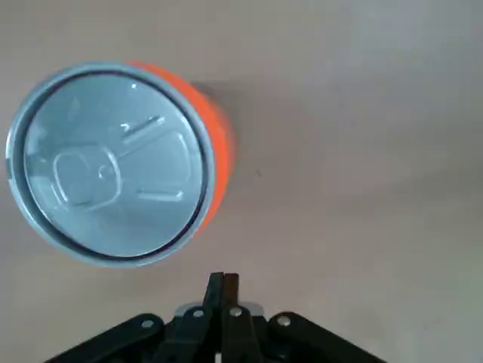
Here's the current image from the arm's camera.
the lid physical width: 6.2 inches
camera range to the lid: 8.8 inches
